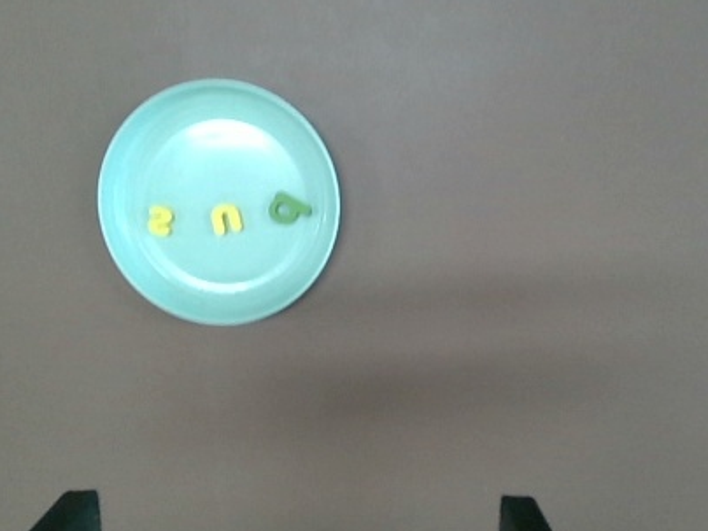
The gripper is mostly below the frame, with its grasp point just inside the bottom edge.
Prompt: What forward advance puts the fingertips level with the blue plate at (216,183)? Use cm. Don't use digits.
Response: forty-two centimetres

Prompt: I'm aiming for the blue plate at (216,183): left or right from here?
Response: left

Prompt: Tell me whether the hand should shift up or down, as the wrist camera sees it, to point at the blue plate at (216,183).
Response: up

